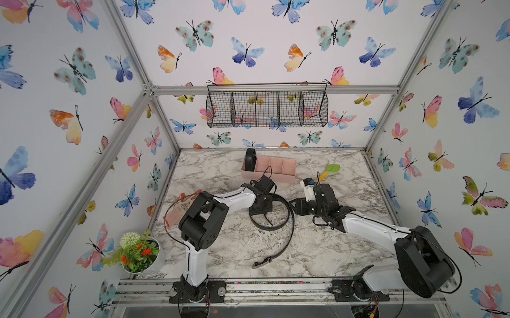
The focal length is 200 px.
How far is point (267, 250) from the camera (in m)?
0.852
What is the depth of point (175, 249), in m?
0.864
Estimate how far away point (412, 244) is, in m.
0.479
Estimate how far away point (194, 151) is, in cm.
125.6
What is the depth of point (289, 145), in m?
1.272
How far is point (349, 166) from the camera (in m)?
1.152
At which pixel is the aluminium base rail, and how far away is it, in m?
(303, 291), 0.766 m
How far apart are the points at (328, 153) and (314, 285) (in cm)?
73.0
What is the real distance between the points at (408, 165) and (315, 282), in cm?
67.2
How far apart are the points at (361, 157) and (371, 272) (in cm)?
74.3
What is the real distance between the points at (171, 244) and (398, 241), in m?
0.835
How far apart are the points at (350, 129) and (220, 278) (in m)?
1.018
